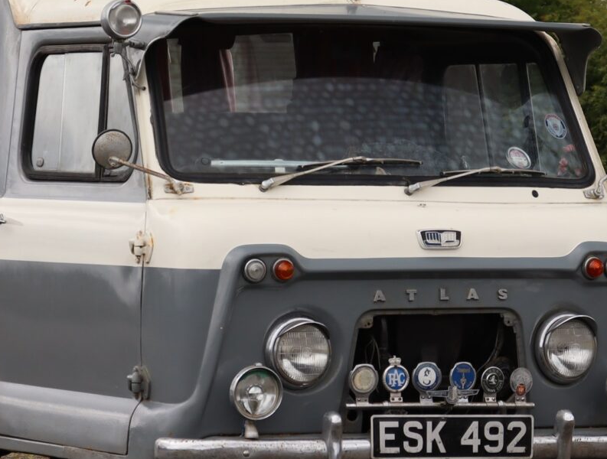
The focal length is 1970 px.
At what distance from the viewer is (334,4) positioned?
26.9ft

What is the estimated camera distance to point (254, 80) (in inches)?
313

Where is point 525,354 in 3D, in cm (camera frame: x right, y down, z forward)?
(88, 49, 786)

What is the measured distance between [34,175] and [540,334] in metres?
2.26

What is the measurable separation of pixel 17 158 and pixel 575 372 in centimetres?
254

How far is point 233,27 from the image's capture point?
796cm

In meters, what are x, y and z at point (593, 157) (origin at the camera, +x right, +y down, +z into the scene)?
(1.25, -0.31, 8.53)

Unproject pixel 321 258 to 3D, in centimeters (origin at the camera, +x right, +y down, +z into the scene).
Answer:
(7, 11, 751)

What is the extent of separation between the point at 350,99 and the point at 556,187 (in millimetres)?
967

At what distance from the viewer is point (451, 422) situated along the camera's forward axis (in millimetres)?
7598

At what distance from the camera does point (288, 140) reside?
25.9 ft

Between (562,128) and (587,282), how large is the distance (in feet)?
2.92

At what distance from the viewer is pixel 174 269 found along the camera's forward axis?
7.47 metres

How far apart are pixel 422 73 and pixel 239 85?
86 cm

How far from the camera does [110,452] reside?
7.65 metres

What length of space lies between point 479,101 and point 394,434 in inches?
65.5

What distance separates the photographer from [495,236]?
25.7 ft

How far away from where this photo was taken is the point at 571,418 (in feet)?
25.4
